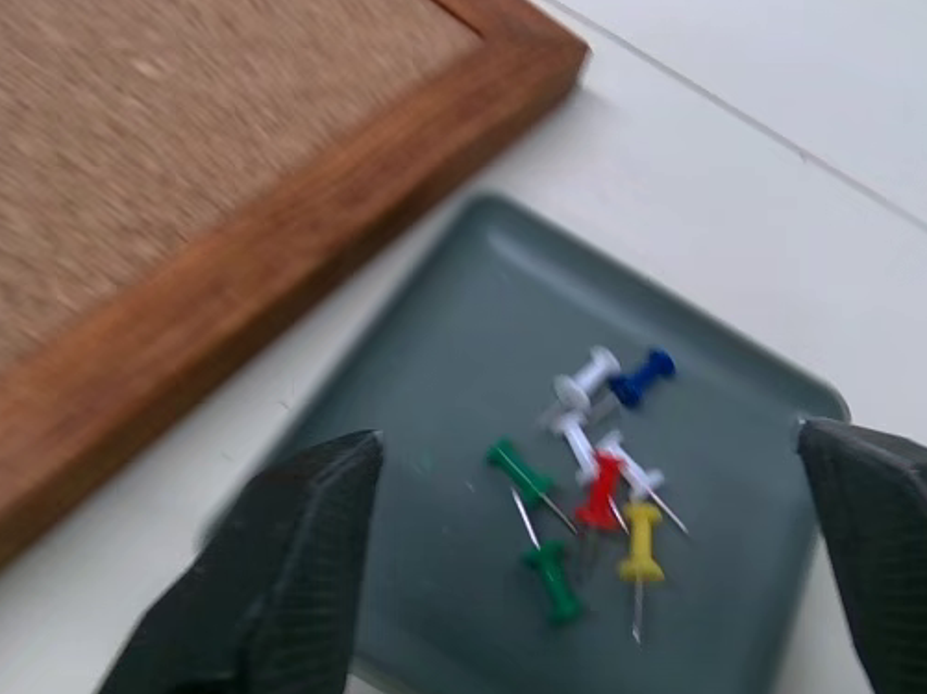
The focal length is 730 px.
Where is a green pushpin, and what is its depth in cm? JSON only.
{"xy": [533, 485], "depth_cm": 13.8}
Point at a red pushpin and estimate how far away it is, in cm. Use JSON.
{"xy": [598, 513], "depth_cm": 13.9}
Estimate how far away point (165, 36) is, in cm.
14.6
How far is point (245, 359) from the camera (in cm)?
13.0
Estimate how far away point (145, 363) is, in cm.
11.4
